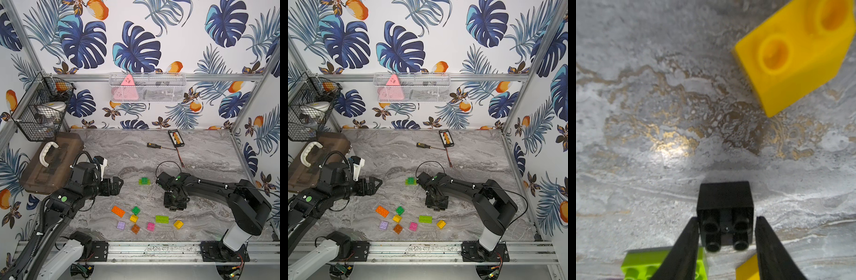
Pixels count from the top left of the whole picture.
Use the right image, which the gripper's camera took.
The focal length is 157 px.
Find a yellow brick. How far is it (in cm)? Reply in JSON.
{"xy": [796, 55], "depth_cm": 4.8}
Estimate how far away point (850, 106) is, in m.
0.084
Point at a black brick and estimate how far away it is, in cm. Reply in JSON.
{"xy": [725, 206], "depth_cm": 8.6}
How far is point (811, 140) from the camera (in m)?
0.092
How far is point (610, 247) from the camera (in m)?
0.124
